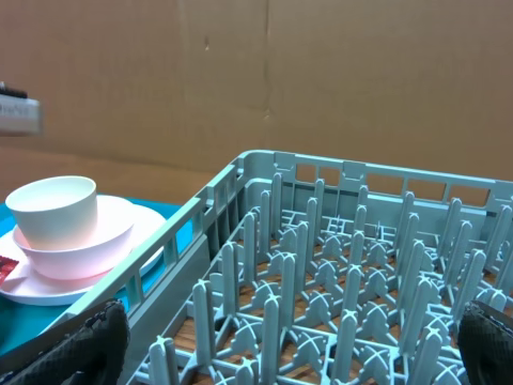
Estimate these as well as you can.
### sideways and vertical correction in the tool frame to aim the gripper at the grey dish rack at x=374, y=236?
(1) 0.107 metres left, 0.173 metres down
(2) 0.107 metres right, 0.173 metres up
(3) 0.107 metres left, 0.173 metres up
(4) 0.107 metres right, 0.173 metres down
4

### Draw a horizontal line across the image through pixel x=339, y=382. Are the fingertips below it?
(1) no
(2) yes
1

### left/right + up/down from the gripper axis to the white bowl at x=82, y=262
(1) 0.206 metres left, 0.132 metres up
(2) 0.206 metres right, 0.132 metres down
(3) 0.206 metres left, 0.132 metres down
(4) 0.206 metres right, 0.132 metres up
3

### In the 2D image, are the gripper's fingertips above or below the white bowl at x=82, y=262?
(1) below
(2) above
1

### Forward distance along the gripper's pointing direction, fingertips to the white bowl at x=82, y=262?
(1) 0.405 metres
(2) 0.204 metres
2

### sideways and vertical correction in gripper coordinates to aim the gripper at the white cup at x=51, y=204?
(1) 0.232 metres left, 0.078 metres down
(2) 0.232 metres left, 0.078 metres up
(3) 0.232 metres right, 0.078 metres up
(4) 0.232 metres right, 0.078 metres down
1

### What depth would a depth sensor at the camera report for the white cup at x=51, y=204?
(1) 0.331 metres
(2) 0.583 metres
1

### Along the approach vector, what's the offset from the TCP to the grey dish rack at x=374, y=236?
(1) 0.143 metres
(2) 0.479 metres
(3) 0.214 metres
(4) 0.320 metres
4

